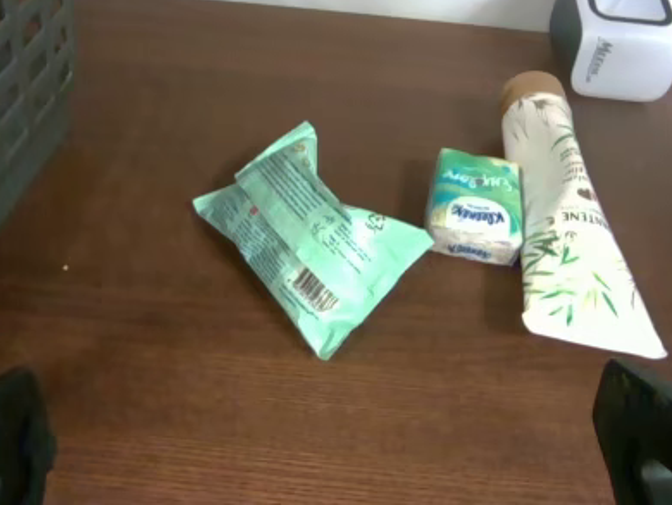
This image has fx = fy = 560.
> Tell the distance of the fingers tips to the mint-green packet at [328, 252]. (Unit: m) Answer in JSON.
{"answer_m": 0.179}
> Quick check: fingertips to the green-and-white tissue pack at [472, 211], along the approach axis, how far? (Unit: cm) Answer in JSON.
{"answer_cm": 21.5}
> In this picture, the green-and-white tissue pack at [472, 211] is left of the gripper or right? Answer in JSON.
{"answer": "right"}
